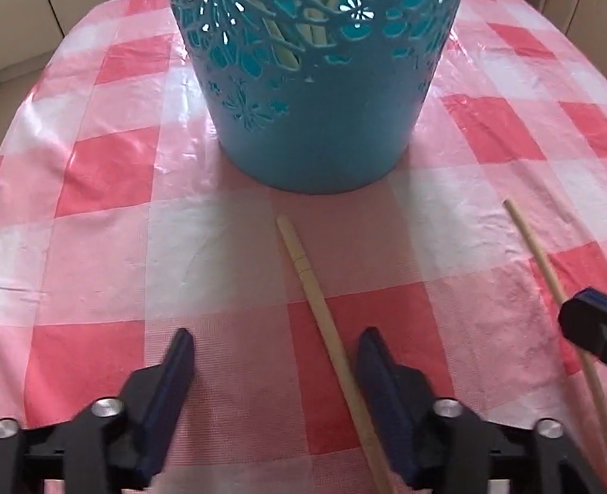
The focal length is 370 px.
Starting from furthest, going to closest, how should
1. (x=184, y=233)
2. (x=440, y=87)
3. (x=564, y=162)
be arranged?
1. (x=440, y=87)
2. (x=564, y=162)
3. (x=184, y=233)

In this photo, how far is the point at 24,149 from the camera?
0.18 meters

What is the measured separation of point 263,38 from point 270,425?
0.401 feet

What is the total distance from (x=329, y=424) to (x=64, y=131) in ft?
0.70

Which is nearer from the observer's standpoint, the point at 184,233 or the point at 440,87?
the point at 184,233

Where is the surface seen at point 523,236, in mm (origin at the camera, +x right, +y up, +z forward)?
(106, 5, 154)

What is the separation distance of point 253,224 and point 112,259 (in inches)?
2.50

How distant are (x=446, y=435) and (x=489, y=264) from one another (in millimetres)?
97

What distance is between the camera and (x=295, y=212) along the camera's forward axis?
0.519ft

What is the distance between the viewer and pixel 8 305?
0.13 meters

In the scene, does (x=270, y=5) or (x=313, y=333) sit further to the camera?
(x=313, y=333)

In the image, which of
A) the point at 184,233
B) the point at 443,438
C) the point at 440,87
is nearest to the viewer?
the point at 443,438

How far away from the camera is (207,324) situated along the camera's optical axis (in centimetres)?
13.2

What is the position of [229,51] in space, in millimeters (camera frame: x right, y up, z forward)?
(-23, 62, 103)

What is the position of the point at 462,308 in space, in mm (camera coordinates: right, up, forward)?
(64, -24, 137)

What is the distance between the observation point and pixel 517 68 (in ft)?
0.75

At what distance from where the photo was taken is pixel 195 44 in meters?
0.11

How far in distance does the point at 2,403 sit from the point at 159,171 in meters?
0.13

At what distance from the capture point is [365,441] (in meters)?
0.11

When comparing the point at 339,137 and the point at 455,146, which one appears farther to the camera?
the point at 455,146

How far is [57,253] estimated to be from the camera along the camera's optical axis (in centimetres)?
14.4

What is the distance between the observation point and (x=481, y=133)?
188mm

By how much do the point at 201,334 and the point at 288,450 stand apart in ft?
0.17
